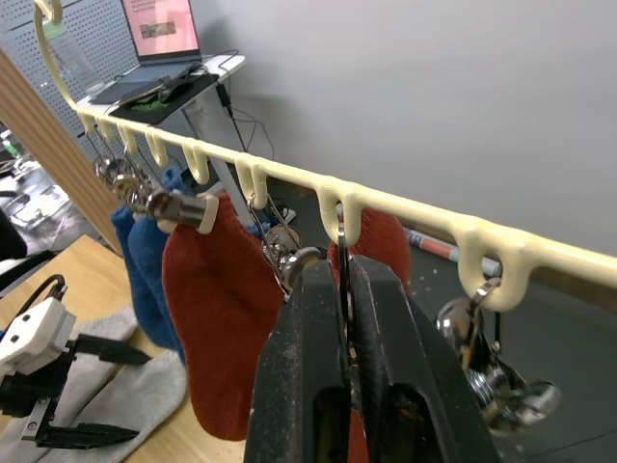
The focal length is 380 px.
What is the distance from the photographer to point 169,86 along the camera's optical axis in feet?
3.563

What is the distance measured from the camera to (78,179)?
0.466m

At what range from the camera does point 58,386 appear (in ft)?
1.010

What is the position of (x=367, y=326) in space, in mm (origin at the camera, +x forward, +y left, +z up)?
(72, -11, -19)

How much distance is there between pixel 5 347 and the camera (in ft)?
0.918

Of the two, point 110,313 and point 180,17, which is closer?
point 110,313

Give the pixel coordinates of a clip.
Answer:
(288, 258)

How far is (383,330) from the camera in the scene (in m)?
0.067

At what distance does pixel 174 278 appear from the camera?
19.4 centimetres

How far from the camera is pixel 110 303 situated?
470mm

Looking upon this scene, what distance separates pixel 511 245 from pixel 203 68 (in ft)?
4.108

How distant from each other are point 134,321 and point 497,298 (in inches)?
16.31

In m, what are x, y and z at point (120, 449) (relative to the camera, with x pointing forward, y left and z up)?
(0.323, 0.164, -0.191)

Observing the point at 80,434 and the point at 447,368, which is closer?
the point at 447,368

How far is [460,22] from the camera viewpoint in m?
0.774

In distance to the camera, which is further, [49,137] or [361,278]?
[49,137]

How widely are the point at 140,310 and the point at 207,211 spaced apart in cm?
14.9

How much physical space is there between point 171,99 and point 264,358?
112.0 cm
